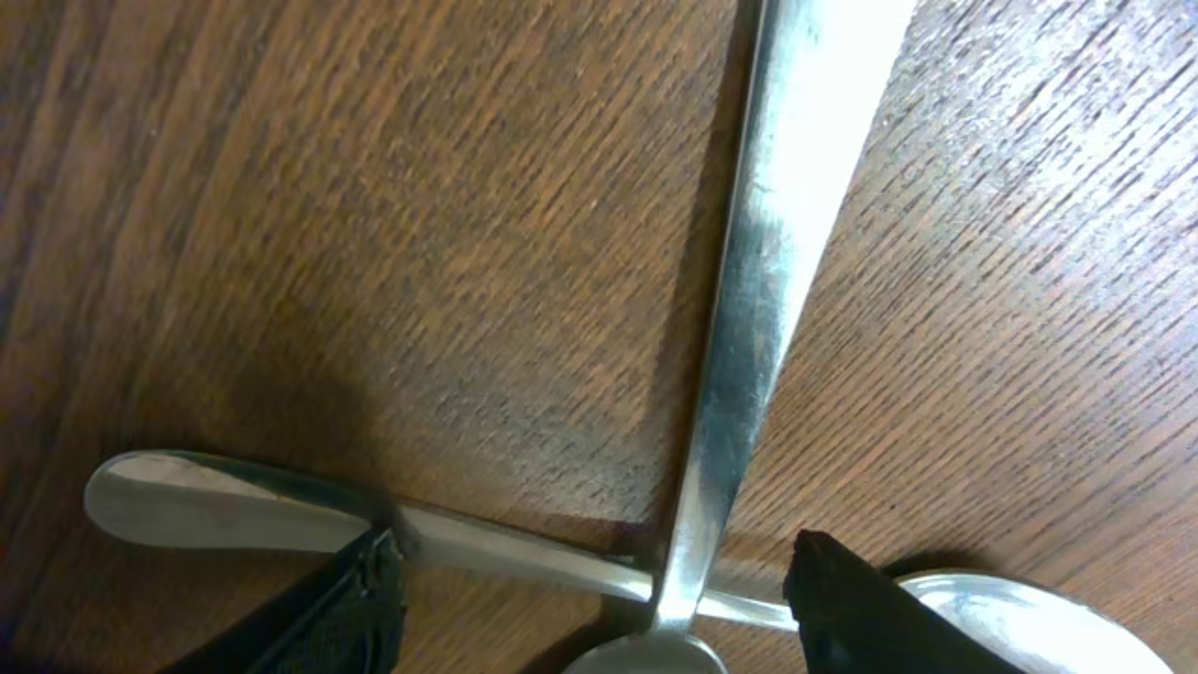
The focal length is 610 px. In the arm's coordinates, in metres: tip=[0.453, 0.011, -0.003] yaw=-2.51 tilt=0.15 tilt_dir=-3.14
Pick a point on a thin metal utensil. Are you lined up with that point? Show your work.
Thin metal utensil: at (830, 40)
Where the gripper would land: (587, 522)
Error right in the picture ≈ 0.027 m
Error up in the picture ≈ 0.073 m
Picture right, in the arm's axes = (cos(yaw), sin(yaw)) = (cos(-2.51), sin(-2.51)) = (-0.807, -0.590)
Picture up, in the arm's axes = (-sin(yaw), cos(yaw)) = (0.590, -0.807)
Move = error right × picture right + error up × picture up = 0.027 × (-0.807, -0.590) + 0.073 × (0.590, -0.807) = (0.021, -0.075) m
Goal = tip + move = (0.453, 0.011) + (0.021, -0.075) = (0.474, -0.064) m
Length of the move = √(0.021² + (-0.075)²) = 0.078 m
Lined up (within 0.02 m)? 0.078 ≥ 0.02, so no
